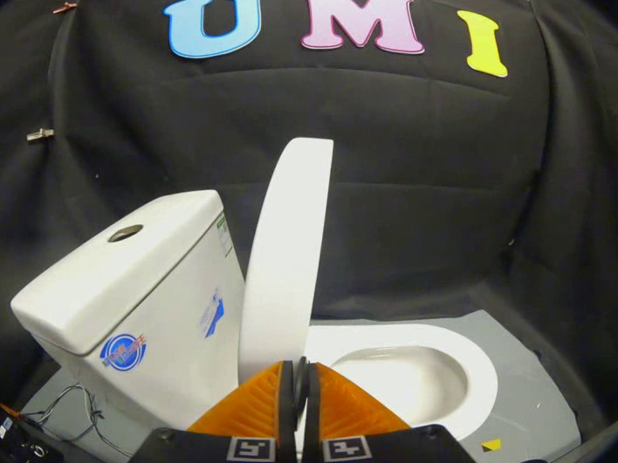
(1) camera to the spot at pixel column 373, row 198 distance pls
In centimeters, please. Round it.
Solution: approximately 83 centimeters
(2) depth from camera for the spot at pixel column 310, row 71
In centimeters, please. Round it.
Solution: approximately 66 centimeters
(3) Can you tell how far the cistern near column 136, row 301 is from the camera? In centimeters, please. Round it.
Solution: approximately 21 centimeters
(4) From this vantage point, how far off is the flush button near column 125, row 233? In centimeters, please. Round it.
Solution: approximately 29 centimeters
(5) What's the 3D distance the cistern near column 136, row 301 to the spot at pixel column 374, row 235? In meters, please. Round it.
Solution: approximately 0.77 meters
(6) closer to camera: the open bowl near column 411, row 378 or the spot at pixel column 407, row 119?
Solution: the open bowl near column 411, row 378
